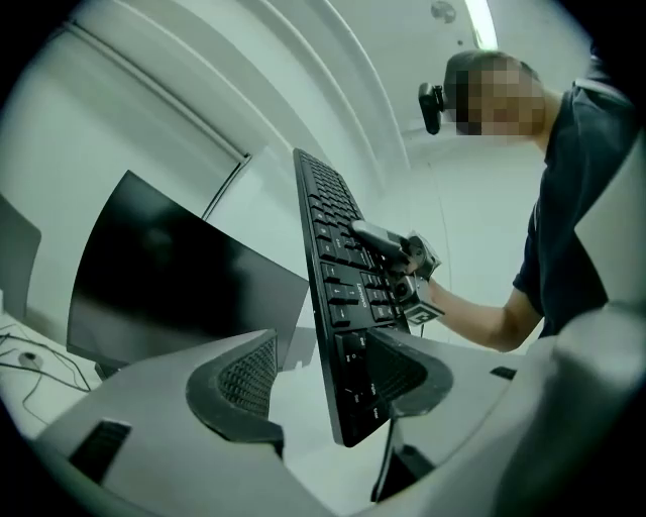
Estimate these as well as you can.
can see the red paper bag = No
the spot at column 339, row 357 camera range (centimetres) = 8.8
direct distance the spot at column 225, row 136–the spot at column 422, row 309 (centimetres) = 99.1
